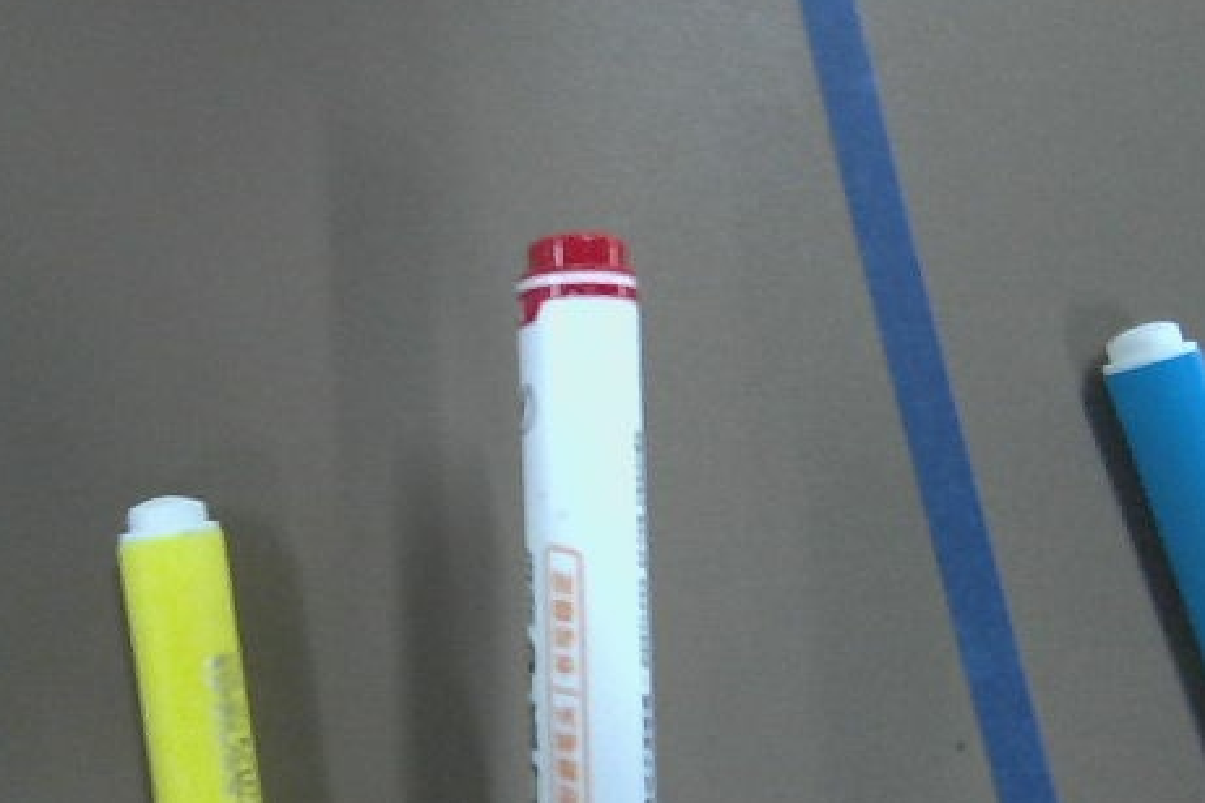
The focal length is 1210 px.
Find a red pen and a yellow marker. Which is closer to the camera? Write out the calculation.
Red pen: pixel (577, 637), depth ≈ 13.4 cm
Yellow marker: pixel (209, 767), depth ≈ 18.1 cm
Comparison: 13.4 < 18.1
Answer: red pen
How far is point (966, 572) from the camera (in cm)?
20.6
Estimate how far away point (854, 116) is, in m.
0.214
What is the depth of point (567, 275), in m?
0.135
